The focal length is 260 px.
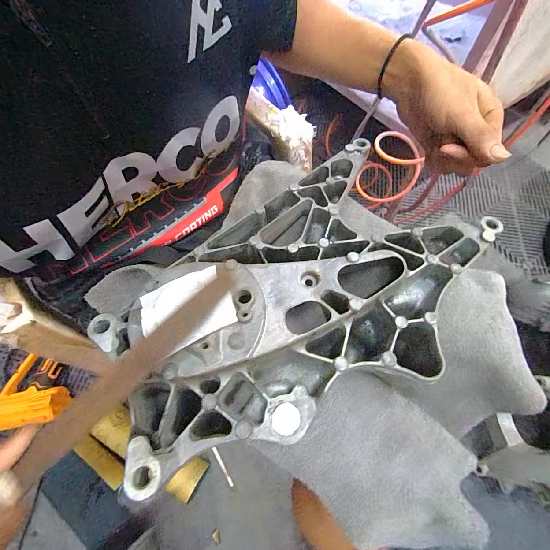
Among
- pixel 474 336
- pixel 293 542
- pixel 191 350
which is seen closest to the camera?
pixel 191 350

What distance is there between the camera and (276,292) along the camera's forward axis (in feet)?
0.726

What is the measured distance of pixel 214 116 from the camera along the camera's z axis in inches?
9.61

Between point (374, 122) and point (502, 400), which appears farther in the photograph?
point (374, 122)

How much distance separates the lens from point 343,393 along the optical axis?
22.3 centimetres

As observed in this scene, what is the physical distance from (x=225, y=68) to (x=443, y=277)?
27.4 cm

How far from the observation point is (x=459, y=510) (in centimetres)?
19.1

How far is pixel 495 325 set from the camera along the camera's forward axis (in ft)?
0.831

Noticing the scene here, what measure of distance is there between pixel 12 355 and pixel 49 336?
1.996ft

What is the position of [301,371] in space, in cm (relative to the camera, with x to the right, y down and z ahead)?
(2.3, 8.6, 23.5)

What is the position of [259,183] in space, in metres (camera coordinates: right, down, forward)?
(-0.019, -0.112, 0.326)

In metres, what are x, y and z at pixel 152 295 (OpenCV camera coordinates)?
(-0.094, 0.015, 0.203)

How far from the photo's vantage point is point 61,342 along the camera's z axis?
1.054ft

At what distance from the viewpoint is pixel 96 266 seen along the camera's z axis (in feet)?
0.858

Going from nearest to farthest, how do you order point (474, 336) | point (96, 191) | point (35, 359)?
point (96, 191)
point (474, 336)
point (35, 359)

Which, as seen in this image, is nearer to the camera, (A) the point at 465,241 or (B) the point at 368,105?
(A) the point at 465,241

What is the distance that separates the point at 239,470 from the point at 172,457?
517mm

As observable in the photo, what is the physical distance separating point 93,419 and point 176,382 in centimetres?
5.5

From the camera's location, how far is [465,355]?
0.250 meters

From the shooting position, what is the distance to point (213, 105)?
0.235 metres

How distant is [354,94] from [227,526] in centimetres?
99.0

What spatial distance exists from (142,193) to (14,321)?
192 mm

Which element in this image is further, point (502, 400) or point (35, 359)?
point (35, 359)
